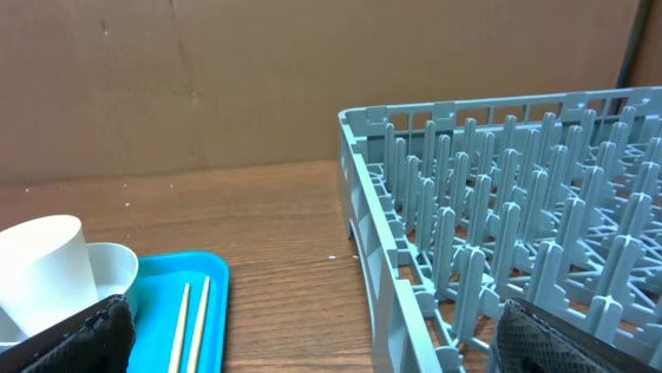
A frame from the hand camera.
Question: Which is closer to where the photo was taken from, pixel (623, 262) or pixel (40, 187)? Answer in JSON.
Answer: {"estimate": "pixel (623, 262)"}

Question: The cup at (41, 266) to pixel (388, 364), how far, in inches? Answer in JSON.
Answer: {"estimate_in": 10.2}

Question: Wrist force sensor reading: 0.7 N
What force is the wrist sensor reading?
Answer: 0.7 N

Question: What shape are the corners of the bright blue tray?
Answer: Rounded

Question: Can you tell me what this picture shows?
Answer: A gripper's two dark fingertips reach in over a brown wood-look table holding a pale grey-blue rack with upright pegs, a bright blue tray with two thin light sticks, and a white cup-like object beside a pale blue-grey one.

Question: Is the gap between the camera and pixel (15, 301) smaller than 20 inches? Answer in JSON.
Answer: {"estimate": true}

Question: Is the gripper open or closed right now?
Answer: Open

